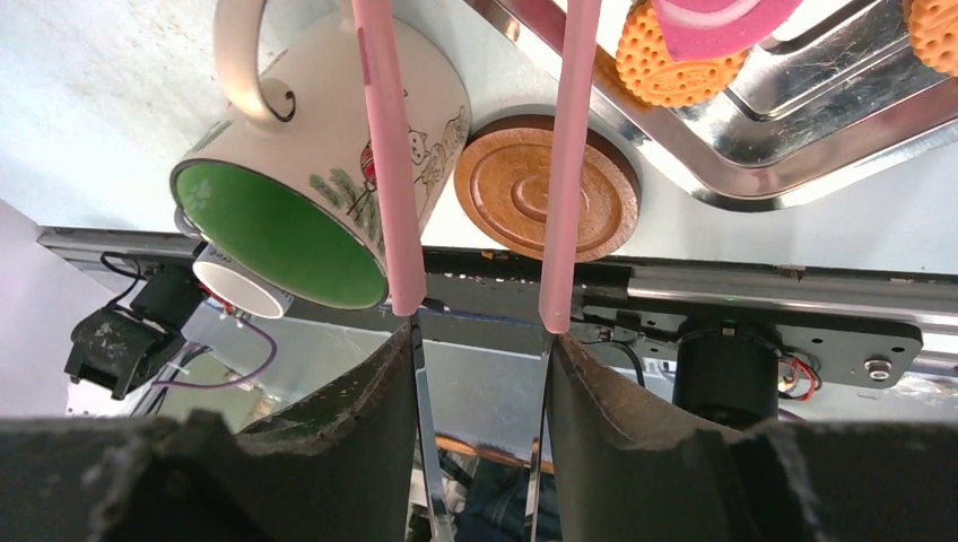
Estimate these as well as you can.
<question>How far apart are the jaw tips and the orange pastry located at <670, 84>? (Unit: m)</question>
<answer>~0.132m</answer>
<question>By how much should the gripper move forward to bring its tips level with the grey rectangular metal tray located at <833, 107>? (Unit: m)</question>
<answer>~0.096m</answer>
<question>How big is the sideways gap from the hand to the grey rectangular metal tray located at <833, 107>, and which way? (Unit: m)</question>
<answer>Right by 0.144m</answer>
